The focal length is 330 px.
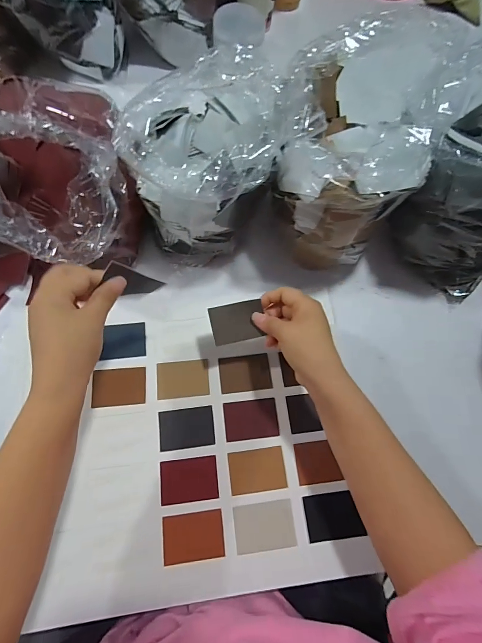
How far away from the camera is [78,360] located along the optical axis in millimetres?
289

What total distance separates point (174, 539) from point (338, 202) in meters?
0.422

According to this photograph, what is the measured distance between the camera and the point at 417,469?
317 millimetres

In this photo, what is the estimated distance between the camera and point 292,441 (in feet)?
1.354

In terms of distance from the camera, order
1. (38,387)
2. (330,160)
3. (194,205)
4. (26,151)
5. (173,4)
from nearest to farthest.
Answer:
(38,387), (330,160), (194,205), (26,151), (173,4)

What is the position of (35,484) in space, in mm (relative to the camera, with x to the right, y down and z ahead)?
(-164, 130, 262)

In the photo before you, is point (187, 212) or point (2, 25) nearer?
point (187, 212)

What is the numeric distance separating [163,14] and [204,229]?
0.433m

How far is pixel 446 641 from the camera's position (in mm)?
234

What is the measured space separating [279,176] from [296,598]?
1.677ft

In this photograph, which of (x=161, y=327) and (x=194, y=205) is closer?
(x=194, y=205)

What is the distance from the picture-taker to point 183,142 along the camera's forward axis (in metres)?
0.425

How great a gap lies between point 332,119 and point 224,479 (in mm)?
492

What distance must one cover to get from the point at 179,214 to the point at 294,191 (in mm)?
142

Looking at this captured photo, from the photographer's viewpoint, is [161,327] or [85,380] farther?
[161,327]

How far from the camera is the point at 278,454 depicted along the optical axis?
0.408 m

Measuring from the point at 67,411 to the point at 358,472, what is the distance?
27.5cm

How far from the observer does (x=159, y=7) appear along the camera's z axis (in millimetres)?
545

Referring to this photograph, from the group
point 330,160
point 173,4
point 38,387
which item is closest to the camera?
point 38,387

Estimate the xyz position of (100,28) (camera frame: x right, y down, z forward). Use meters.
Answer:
(-0.236, -0.491, 0.550)

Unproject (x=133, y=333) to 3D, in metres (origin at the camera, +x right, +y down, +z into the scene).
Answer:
(-0.147, 0.016, 0.448)

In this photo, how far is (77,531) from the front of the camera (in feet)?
1.190

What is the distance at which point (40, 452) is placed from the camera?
26.7 centimetres
